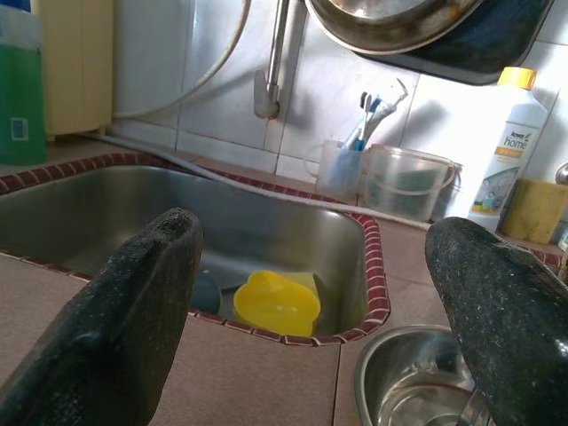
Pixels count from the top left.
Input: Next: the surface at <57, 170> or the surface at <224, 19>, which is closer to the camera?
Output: the surface at <57, 170>
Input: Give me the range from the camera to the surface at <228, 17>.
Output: about 57.2 cm
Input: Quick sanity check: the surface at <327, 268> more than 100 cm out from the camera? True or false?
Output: false
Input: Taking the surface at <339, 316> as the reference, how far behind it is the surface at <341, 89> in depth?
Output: about 11.4 cm
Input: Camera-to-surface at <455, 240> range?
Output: about 8.9 cm
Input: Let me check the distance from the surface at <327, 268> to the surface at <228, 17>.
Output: about 42.6 cm
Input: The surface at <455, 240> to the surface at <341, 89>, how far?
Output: about 52.0 cm
